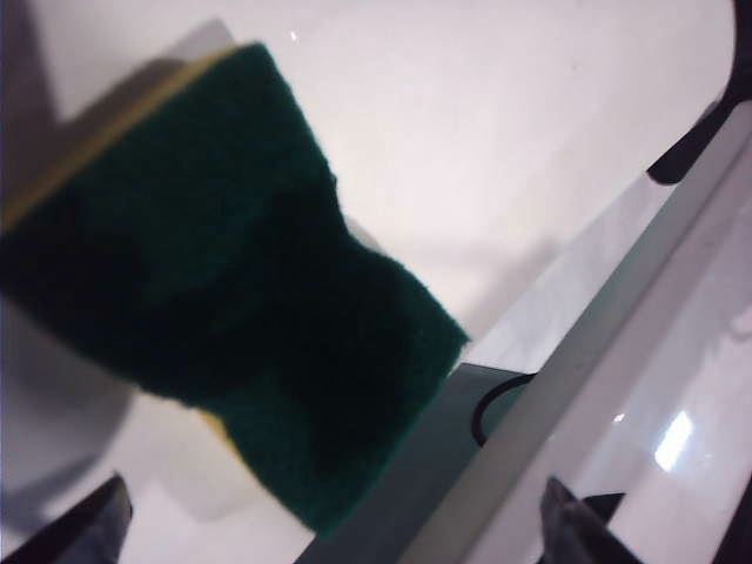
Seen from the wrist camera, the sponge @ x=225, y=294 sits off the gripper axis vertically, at 2.0 cm up.
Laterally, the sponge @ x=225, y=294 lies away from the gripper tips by 2.7 cm left.
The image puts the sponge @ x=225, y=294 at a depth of 11.8 cm.
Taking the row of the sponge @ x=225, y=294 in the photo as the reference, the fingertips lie below it.
